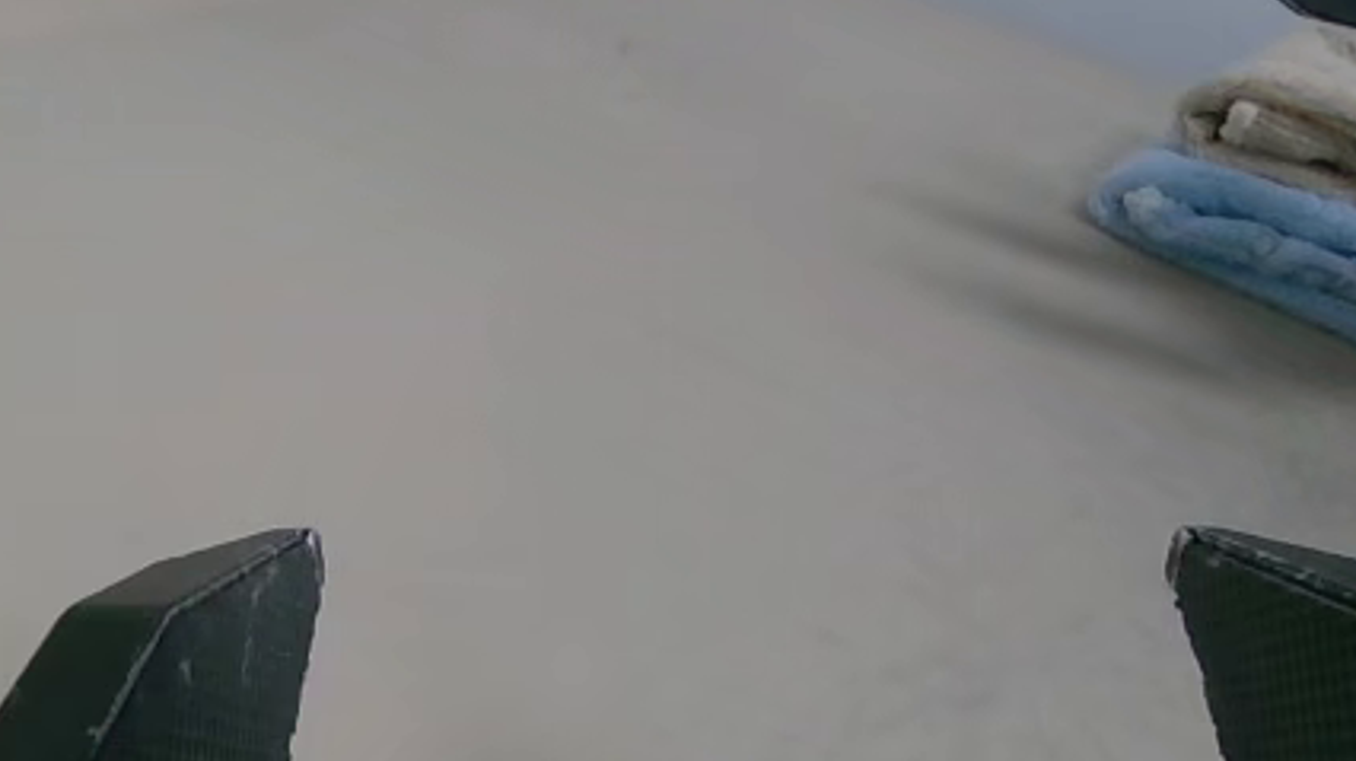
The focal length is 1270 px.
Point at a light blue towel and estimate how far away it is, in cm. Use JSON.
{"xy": [1332, 262], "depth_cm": 42.1}
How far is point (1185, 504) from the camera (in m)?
0.309
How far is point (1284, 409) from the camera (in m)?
0.369
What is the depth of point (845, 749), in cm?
21.6
